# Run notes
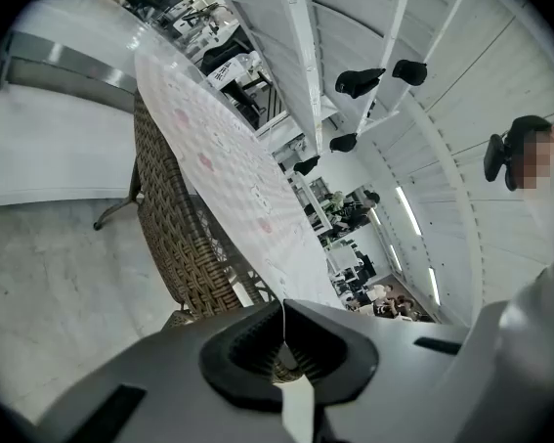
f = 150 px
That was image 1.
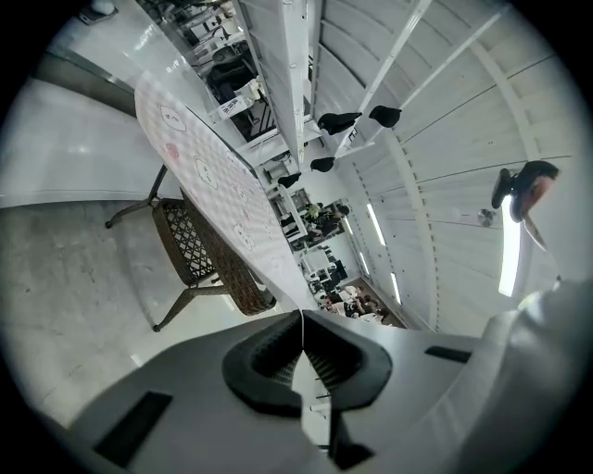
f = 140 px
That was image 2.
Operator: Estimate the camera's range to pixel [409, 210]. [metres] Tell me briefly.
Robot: Depth: 2.13 metres.
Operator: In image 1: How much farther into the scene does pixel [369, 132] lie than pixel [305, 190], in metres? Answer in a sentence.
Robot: My estimate is 1.37 metres.
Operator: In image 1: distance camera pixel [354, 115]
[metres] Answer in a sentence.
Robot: It's 0.99 metres away.
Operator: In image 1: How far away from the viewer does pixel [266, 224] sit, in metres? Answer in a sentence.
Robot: The depth is 0.29 metres.
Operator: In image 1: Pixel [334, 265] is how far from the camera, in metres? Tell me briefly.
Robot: Estimated at 2.41 metres.
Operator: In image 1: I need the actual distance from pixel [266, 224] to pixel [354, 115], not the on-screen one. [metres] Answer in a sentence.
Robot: They're about 1.30 metres apart.
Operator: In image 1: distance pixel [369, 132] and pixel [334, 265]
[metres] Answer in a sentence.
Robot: I'd say 3.20 metres.
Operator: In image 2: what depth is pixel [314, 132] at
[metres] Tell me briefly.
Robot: Close to 1.34 metres.
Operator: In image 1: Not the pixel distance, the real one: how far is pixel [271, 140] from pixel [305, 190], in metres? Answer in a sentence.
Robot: I'd say 0.66 metres.
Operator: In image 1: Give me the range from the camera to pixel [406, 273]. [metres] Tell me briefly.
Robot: Around 3.66 metres.
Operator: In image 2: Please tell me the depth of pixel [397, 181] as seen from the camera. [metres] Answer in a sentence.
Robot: I'd say 2.09 metres.
